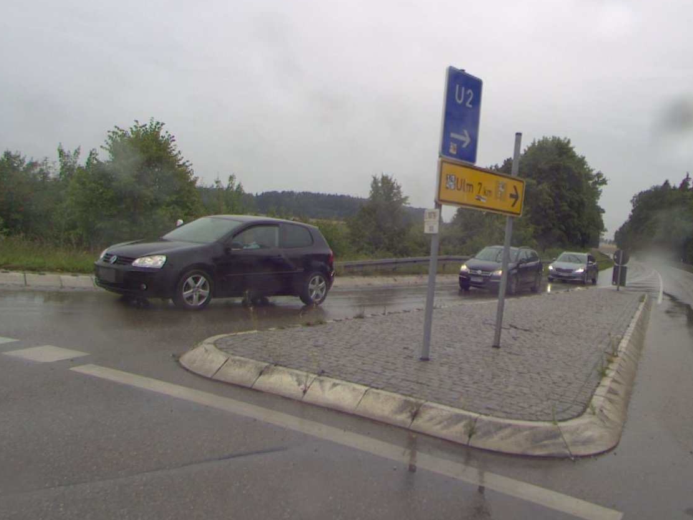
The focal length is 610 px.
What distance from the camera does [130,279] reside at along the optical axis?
9.13m

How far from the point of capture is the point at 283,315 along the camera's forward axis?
9833 millimetres

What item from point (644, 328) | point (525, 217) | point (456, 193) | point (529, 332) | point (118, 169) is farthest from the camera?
point (118, 169)

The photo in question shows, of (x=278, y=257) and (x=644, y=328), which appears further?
(x=644, y=328)

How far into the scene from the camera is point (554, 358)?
7091 mm

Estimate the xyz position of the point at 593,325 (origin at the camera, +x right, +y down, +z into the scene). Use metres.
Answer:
(4.44, 1.13, 10.63)

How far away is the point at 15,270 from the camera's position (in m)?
11.1

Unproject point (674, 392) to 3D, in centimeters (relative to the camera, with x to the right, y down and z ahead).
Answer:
(375, 147, 667)

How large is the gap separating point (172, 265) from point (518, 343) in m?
4.94

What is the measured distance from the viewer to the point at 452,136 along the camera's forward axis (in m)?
6.24

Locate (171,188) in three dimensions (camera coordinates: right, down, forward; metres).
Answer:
(-5.41, -2.17, 20.17)

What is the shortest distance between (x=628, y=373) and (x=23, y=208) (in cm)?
2038

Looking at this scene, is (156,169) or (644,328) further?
(156,169)

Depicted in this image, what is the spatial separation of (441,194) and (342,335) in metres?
2.07

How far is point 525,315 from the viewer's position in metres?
10.9

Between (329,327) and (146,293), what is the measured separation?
2.86 meters

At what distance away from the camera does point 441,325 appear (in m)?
8.72

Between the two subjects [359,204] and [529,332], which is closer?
[529,332]

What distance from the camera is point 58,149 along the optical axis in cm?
2836

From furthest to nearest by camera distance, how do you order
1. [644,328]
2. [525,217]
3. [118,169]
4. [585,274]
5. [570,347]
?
[585,274], [118,169], [644,328], [570,347], [525,217]

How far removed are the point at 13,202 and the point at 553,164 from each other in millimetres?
63178

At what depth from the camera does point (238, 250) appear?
9.93 metres

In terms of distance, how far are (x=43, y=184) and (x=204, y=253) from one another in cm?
1892
